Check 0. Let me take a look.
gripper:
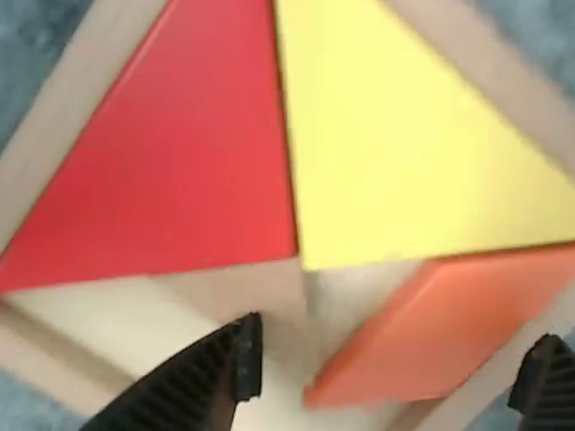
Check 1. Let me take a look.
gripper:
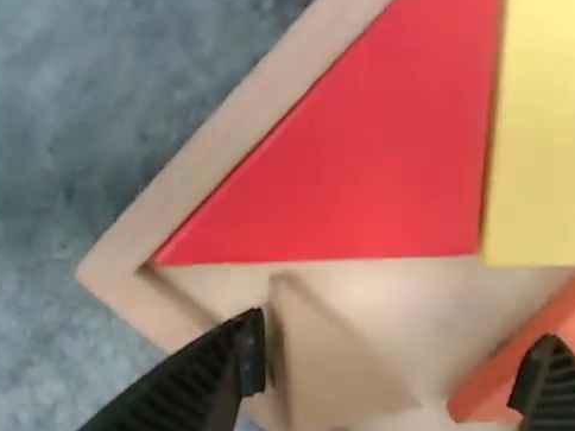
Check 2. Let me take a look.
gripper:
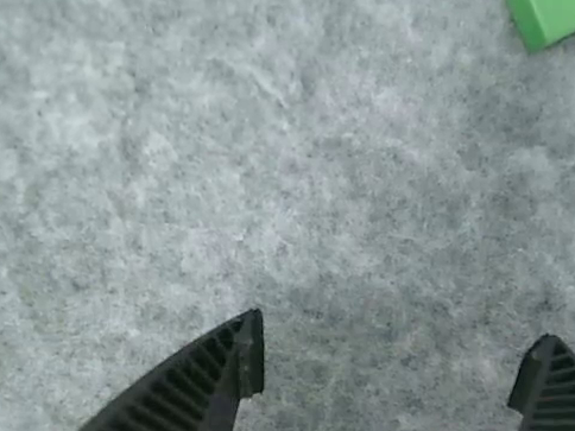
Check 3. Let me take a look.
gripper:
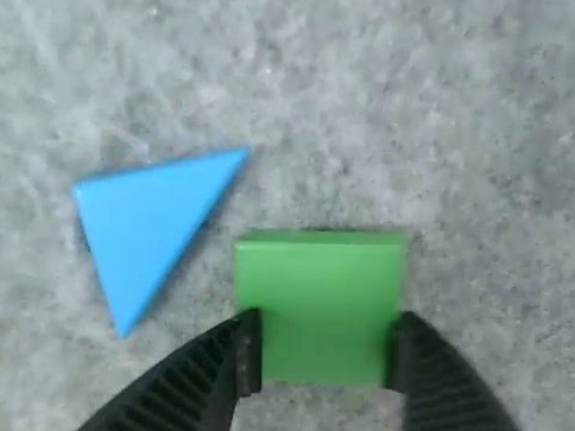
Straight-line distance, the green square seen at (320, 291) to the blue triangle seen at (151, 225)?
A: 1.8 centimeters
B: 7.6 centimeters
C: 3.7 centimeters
C
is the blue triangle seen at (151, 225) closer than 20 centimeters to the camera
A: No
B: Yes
B
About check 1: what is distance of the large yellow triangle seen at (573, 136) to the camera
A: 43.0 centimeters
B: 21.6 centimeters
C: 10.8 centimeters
C
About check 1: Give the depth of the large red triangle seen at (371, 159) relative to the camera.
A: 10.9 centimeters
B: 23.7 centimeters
A
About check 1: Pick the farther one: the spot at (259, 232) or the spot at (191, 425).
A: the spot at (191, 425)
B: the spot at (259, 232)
B
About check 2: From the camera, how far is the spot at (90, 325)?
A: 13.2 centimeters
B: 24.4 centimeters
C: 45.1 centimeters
A
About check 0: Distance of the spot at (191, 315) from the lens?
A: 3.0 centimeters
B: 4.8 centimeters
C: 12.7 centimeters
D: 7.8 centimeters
C
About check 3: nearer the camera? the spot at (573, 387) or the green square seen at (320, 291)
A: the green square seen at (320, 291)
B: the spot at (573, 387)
A
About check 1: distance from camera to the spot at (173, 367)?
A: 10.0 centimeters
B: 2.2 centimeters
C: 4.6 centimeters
A
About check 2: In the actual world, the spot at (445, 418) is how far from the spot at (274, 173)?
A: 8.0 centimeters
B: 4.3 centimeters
A
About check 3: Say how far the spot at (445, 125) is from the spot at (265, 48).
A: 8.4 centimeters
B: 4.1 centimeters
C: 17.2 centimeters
B
